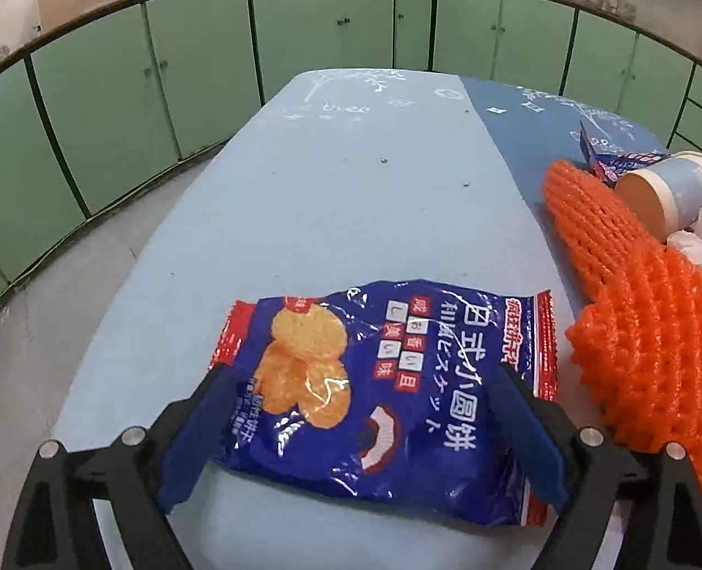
(1) Determine the distance from the point at (213,183) to the blue biscuit packet near (389,386). Round it.
Solution: 19 centimeters
(2) between the light blue table near (338,191) and the blue biscuit packet near (389,386) which is further from camera
Solution: the light blue table
(3) How far into the scene is the point at (242,289), counting from the camera? Round it.
Solution: 16 centimeters
(4) Compute the depth of the point at (392,93) in camera coordinates. Round it.
Solution: 32 centimeters
(5) I'd like to know which is nearer the camera: the point at (236,285) or the point at (318,427).
Solution: the point at (318,427)
(6) Relative to the camera, is the point at (213,183) farther off than the point at (101,194)? Answer yes or no.
Solution: no
(7) How far from the camera would you say the point at (269,281) is? Round it.
Solution: 16 centimeters
(8) Distance, the point at (318,427) to the light blue table near (338,191)? Round it.
Solution: 15 centimeters
